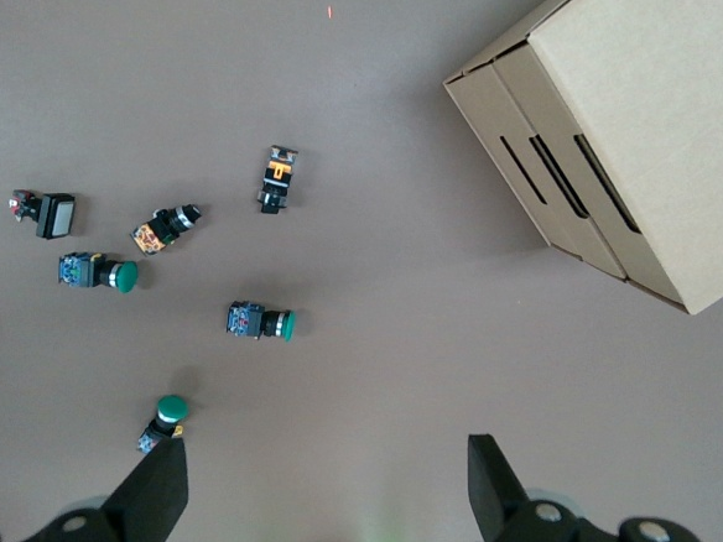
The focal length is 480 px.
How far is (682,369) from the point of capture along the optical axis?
0.66 m

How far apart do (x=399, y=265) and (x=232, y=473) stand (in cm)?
37.1

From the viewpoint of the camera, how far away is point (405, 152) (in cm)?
56.3

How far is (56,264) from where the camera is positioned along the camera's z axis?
1.873 feet

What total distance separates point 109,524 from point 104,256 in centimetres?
52.7

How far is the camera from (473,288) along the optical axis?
61.2 centimetres

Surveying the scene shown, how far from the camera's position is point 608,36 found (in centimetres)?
30.5

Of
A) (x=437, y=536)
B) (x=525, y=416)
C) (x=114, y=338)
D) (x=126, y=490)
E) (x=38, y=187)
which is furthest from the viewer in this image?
(x=437, y=536)

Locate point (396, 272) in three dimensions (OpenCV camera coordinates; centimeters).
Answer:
(4.4, 0.2, 60.0)

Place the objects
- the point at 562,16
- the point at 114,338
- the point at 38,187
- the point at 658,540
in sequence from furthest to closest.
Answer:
the point at 114,338
the point at 38,187
the point at 562,16
the point at 658,540

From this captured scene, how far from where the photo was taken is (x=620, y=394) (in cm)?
66.5

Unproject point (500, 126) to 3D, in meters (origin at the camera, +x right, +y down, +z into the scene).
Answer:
(0.136, -0.141, 0.466)

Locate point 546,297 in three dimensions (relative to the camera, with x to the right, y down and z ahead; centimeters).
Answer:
(24.0, 3.5, 62.1)

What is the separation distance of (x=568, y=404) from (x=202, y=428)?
0.50m

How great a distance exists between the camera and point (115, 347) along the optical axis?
60.2 centimetres

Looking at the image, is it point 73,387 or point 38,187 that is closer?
point 38,187

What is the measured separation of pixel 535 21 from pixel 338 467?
582mm

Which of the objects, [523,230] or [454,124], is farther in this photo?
[523,230]

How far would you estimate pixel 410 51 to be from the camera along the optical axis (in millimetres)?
534

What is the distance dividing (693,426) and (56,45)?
0.95m

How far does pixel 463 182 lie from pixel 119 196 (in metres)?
0.41

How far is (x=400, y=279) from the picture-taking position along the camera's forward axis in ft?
1.98

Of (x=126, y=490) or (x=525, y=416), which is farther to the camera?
(x=525, y=416)
